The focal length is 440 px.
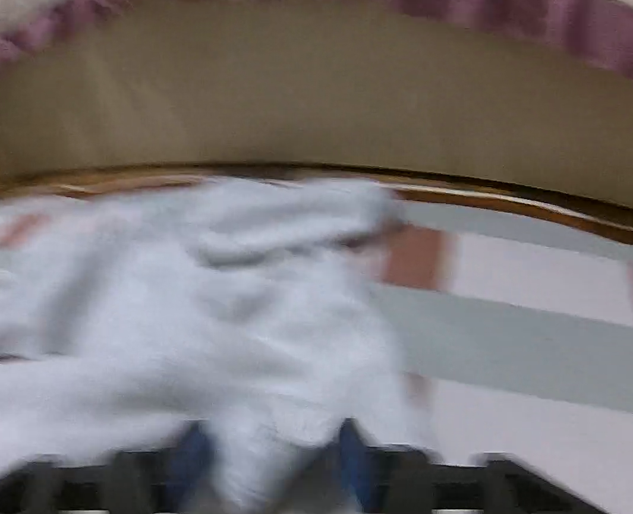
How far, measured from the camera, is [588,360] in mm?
215

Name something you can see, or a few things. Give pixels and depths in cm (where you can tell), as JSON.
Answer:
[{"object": "sheet", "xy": [572, 346], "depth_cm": 22.4}, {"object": "beige headboard", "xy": [305, 103], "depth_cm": 37.7}, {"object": "garment", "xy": [132, 346]}]

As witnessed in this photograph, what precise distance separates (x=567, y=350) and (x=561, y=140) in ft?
0.586

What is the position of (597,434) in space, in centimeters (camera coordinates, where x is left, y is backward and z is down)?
(-14.7, -17.9, 8.2)

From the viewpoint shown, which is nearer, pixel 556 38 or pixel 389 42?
pixel 556 38

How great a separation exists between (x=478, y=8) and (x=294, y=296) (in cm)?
23.4

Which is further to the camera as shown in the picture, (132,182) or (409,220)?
(132,182)

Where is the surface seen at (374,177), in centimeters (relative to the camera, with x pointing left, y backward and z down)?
(-5.2, -38.8, -7.1)

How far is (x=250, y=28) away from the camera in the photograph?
345mm

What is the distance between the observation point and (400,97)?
0.343 meters

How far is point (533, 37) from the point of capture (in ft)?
0.810

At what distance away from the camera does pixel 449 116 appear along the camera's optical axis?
1.107ft

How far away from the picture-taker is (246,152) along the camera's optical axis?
0.430 meters

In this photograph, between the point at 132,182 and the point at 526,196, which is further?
the point at 132,182

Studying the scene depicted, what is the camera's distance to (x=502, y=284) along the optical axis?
26.8 centimetres

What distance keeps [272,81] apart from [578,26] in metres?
0.256

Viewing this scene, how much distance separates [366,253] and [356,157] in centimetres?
13.0

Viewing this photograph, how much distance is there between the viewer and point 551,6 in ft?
0.731
